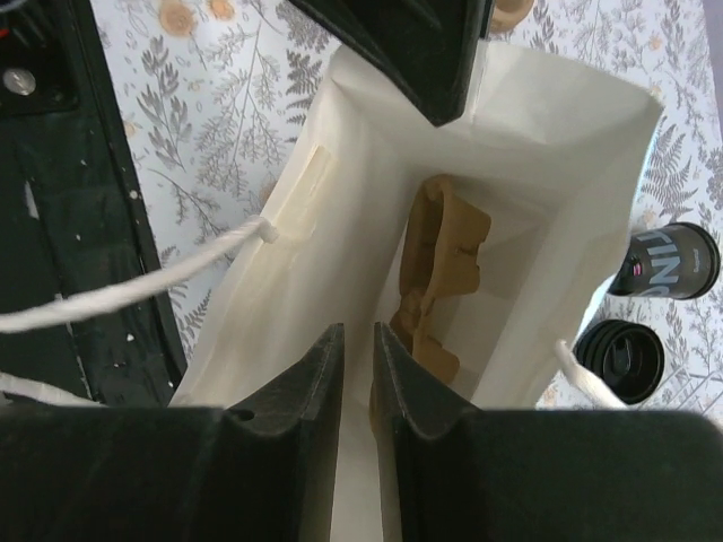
Range to the spot at pixel 585,192 in mm? Return JSON.
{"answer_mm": 167}

Tell me the distance from the camera to the spot at pixel 166,235. Report lengths in mm. Return JSON.
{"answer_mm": 372}

the spot at pixel 654,243 further than 200 mm from cam
Return JSON.
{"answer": true}

Next, the distance between the spot at pixel 654,243 and the spot at pixel 166,235. Report lengths in mm. Return JSON.
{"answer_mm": 481}

From the camera's point of view, which is nearer: the spot at pixel 645,218 or the spot at pixel 111,403? Return JSON.
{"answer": "spot at pixel 111,403"}

Nearer to camera: the spot at pixel 331,110, or the spot at pixel 80,122? Return JSON.
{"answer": "spot at pixel 331,110"}

How far are the spot at pixel 645,218 and the spot at pixel 585,192 from each other in mm? Return JSON.
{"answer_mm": 460}

